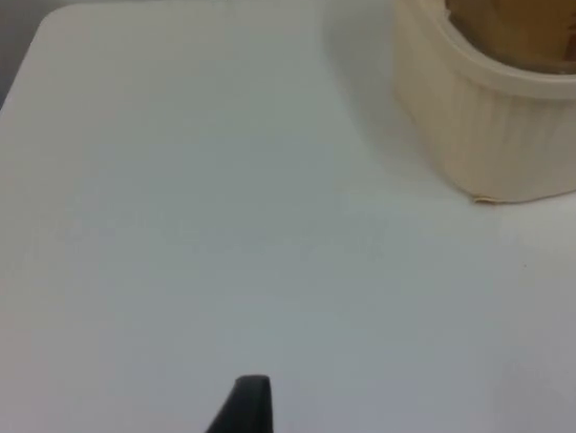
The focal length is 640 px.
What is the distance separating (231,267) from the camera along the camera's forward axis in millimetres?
474

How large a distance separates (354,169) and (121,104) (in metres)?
0.240

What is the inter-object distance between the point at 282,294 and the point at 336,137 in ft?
0.592

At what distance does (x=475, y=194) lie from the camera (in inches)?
20.18

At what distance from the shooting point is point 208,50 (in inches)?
26.89

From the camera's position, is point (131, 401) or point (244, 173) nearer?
point (131, 401)

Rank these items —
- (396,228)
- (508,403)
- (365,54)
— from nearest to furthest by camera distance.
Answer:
(508,403), (396,228), (365,54)

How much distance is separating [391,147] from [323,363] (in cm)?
22.4

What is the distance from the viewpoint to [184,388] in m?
0.405

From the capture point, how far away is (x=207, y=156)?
56.5 cm

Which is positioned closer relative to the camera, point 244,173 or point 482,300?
point 482,300

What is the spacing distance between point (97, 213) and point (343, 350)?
0.766ft

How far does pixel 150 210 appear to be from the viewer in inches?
20.50

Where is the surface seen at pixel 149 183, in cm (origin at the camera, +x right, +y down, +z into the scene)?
(-11.7, -2.8, 54.3)

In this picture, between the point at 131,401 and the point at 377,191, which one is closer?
the point at 131,401

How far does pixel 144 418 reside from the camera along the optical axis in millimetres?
391

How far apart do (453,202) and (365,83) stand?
0.174 m

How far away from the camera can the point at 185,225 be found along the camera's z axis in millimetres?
506

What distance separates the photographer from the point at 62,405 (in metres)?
0.400

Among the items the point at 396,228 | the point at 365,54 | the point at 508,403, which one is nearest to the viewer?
the point at 508,403

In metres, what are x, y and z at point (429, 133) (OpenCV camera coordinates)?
(0.119, -0.069, 0.544)

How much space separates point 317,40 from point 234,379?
40.7cm

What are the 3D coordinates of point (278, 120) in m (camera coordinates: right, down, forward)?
(-0.009, -0.088, 0.596)
